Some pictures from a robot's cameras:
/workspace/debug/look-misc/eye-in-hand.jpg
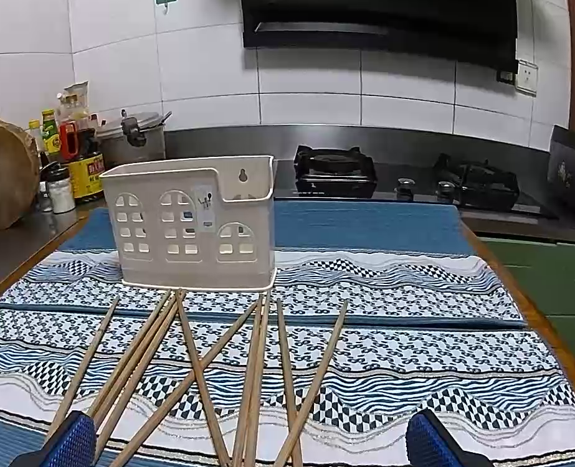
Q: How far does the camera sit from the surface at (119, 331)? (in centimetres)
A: around 36.5 cm
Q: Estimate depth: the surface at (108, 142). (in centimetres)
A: around 102.3 cm
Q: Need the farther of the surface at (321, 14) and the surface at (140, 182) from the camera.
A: the surface at (321, 14)
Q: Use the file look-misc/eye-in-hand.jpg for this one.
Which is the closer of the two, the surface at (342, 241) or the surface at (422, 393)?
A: the surface at (422, 393)
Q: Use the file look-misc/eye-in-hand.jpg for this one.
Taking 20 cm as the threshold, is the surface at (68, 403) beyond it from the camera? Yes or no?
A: yes
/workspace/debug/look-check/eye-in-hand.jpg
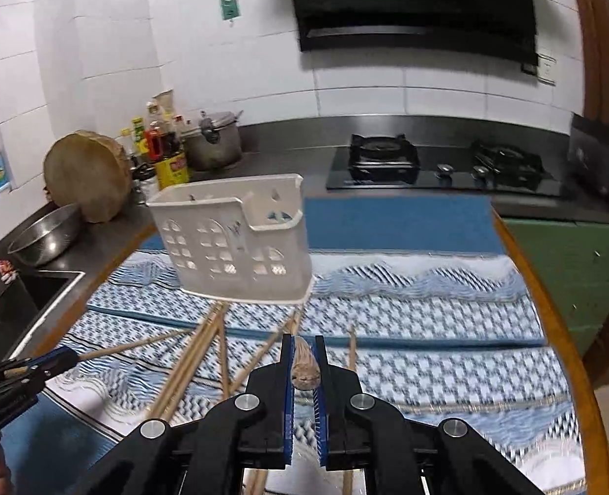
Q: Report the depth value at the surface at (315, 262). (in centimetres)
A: around 43.8 cm
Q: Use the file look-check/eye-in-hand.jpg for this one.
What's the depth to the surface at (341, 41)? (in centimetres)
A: around 86.9 cm
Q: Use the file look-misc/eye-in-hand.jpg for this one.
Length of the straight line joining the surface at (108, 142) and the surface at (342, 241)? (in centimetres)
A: around 80.8 cm
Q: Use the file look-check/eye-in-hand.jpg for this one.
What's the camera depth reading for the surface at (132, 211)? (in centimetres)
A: around 82.0 cm
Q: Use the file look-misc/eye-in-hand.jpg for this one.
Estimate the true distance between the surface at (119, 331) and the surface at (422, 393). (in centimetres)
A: around 30.3 cm
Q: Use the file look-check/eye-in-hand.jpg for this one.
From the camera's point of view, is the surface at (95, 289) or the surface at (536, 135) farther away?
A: the surface at (536, 135)
